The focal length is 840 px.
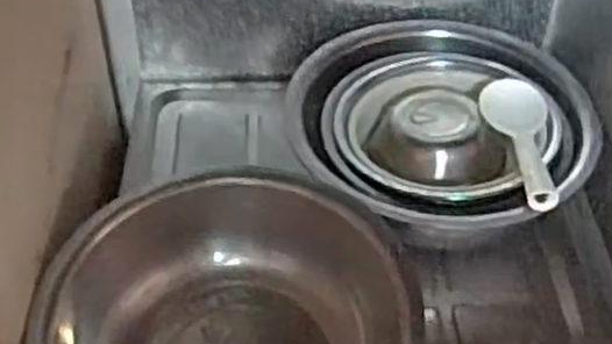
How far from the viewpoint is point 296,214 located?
0.806 m

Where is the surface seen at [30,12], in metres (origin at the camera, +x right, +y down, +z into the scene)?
(-0.256, -0.149, 0.781)

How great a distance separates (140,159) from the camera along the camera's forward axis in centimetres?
104.6

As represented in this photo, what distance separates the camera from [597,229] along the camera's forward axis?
95.4 centimetres

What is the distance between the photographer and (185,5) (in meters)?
1.075

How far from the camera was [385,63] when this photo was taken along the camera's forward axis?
988 mm

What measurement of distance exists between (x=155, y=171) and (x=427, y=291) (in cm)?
36.2

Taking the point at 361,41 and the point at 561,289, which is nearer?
the point at 561,289

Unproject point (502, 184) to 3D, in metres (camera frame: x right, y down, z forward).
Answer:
(0.204, 0.013, 0.881)

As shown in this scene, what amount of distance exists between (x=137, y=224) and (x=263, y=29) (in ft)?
1.307

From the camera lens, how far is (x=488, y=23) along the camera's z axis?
3.562 ft

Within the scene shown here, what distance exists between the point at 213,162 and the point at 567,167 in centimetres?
41.6

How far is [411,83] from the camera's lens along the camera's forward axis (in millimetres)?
982

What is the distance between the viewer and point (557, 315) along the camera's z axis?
0.875 metres

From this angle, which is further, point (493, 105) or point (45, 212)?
point (493, 105)

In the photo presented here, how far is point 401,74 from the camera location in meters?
0.981

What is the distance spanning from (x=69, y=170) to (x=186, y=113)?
0.252m

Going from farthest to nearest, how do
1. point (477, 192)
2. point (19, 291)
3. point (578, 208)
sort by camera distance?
point (578, 208) > point (477, 192) > point (19, 291)

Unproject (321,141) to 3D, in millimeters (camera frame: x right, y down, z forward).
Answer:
(17, -34, 920)

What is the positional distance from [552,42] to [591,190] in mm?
222

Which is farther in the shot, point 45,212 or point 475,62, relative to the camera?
point 475,62

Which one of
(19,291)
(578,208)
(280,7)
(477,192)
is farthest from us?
(280,7)

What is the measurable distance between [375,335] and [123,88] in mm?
525
